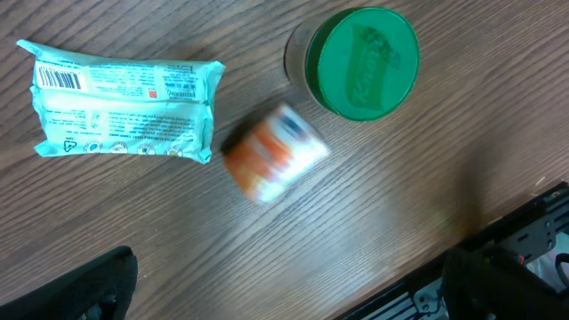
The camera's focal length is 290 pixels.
gap between jaw tips and the small barcode near [56, 78]? Measure in centimeters. 20.0 cm
Going 30 cm along the direction the fingers point: short of the packet near [119, 106] still? Yes or no? no
What's the planar correction from the current tool axis to the packet near [119, 106]? Measure in centimeters. left 11.9 cm, up 1.7 cm
